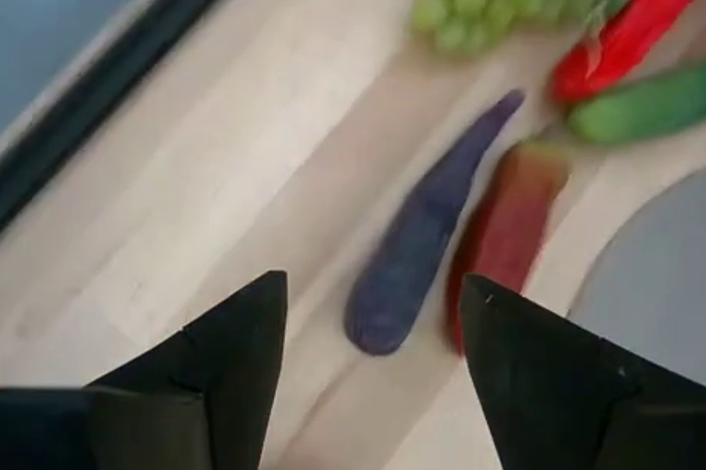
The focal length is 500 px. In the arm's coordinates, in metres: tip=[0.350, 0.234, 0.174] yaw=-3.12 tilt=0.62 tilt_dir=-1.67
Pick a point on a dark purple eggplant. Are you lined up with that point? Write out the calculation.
Dark purple eggplant: pixel (392, 283)
Spot straight below the gripper: (325, 322)
Error right in the image ≈ 0.031 m
Error up in the image ≈ 0.018 m
Image right, in the arm's axes = (cos(yaw), sin(yaw)) = (cos(-3.12), sin(-3.12)) = (-1.000, -0.022)
Image up, in the arm's axes = (-sin(yaw), cos(yaw)) = (0.022, -1.000)
Move = error right × image right + error up × image up = 0.031 × (-1.000, -0.022) + 0.018 × (0.022, -1.000) = (-0.031, -0.019) m
Goal = tip + move = (0.350, 0.234) + (-0.031, -0.019) = (0.319, 0.215) m
Length of the move = √((-0.031)² + (-0.019)²) = 0.036 m
Lined up (within 0.02 m)? 0.036 ≥ 0.02, so no
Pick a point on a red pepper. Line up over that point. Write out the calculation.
Red pepper: pixel (596, 65)
Spot straight below the gripper: (325, 322)
Error right in the image ≈ 0.151 m
Error up in the image ≈ 0.141 m
Image right, in the arm's axes = (cos(yaw), sin(yaw)) = (cos(-3.12), sin(-3.12)) = (-1.000, -0.022)
Image up, in the arm's axes = (-sin(yaw), cos(yaw)) = (0.022, -1.000)
Move = error right × image right + error up × image up = 0.151 × (-1.000, -0.022) + 0.141 × (0.022, -1.000) = (-0.148, -0.144) m
Goal = tip + move = (0.350, 0.234) + (-0.148, -0.144) = (0.202, 0.090) m
Length of the move = √((-0.148)² + (-0.144)²) = 0.206 m
Lined up before moving (within 0.02 m)? 0.206 ≥ 0.02, so no
